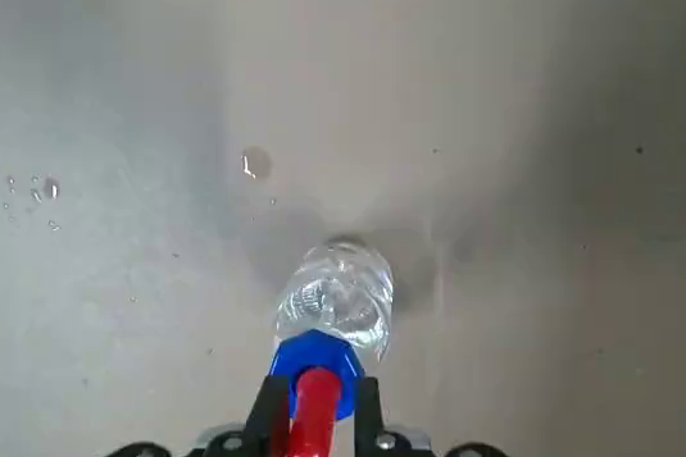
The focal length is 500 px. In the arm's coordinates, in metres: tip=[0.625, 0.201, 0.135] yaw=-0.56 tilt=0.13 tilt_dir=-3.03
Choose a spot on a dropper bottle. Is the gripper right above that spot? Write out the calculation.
Dropper bottle: at (330, 296)
Where the gripper would land: (323, 401)
Gap right in the image ≈ -0.007 m
Gap up in the image ≈ 0.013 m
Image right, in the arm's axes = (cos(yaw), sin(yaw)) = (cos(-0.56), sin(-0.56)) = (0.847, -0.531)
Image up, in the arm's axes = (-sin(yaw), cos(yaw)) = (0.531, 0.847)
Move = gap right · image right + gap up · image up = -0.007 · (0.847, -0.531) + 0.013 · (0.531, 0.847) = (0.001, 0.015) m
Target = tip + move = (0.625, 0.201) + (0.001, 0.015) = (0.626, 0.216) m
Length of the move = √(0.001² + 0.015²) = 0.015 m
Lined up (within 0.02 m)? 0.015 < 0.02, so yes
